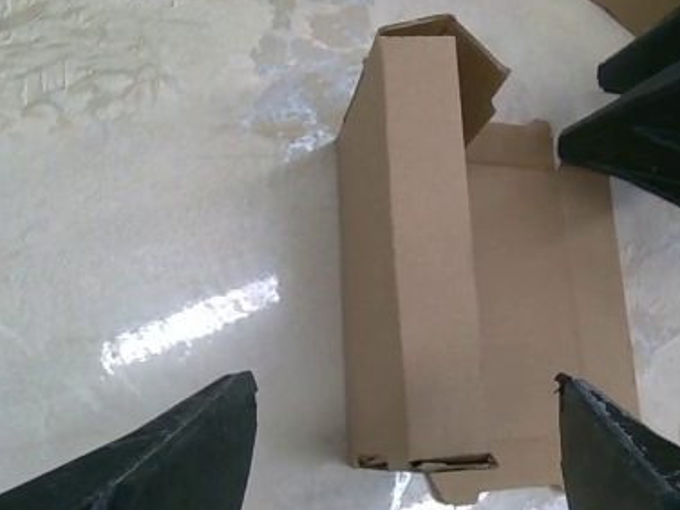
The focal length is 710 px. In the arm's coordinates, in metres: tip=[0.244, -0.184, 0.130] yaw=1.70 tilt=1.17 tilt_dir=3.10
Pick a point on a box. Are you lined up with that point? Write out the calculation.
Box: at (501, 304)
Going straight down, the gripper lands at: (292, 431)
Error right in the image ≈ 0.086 m
Error up in the image ≈ 0.056 m
Image right, in the arm's axes = (cos(yaw), sin(yaw)) = (cos(1.70), sin(1.70)) = (-0.129, 0.992)
Image up, in the arm's axes = (-sin(yaw), cos(yaw)) = (-0.992, -0.129)
Move = error right × image right + error up × image up = 0.086 × (-0.129, 0.992) + 0.056 × (-0.992, -0.129) = (-0.067, 0.078) m
New position = tip + move = (0.244, -0.184) + (-0.067, 0.078) = (0.177, -0.106) m
Distance to move = √((-0.067)² + 0.078²) = 0.103 m
Lined up (within 0.02 m)? 0.103 ≥ 0.02, so no
